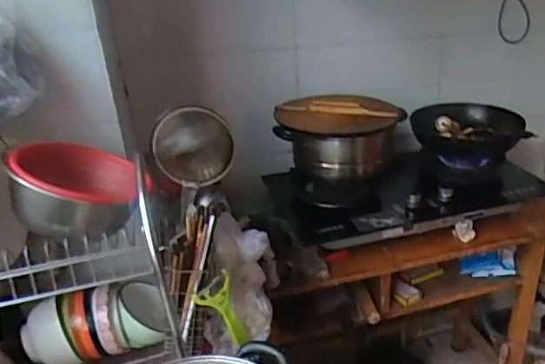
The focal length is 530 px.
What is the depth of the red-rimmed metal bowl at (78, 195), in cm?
76.9
